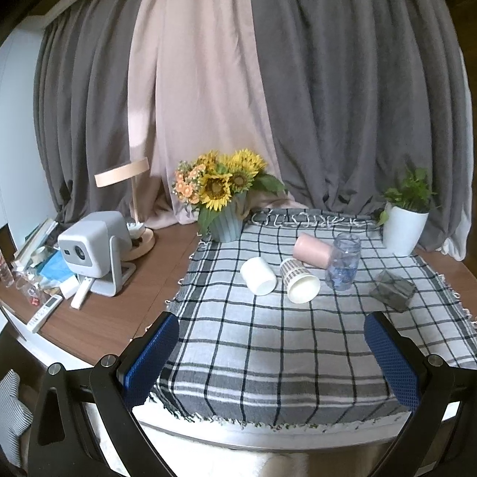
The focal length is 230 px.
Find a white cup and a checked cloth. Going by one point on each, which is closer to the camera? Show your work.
White cup: pixel (258, 275), depth: about 47.0 cm
Checked cloth: pixel (274, 341), depth: about 38.6 cm
Depths: 38.6 < 47.0
Closer: checked cloth
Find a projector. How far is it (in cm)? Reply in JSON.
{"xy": [94, 252], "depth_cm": 38.6}
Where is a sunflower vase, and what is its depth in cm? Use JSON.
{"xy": [224, 198], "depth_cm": 53.0}
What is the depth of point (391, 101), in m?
0.526
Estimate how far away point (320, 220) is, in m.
0.771
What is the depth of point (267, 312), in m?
0.448
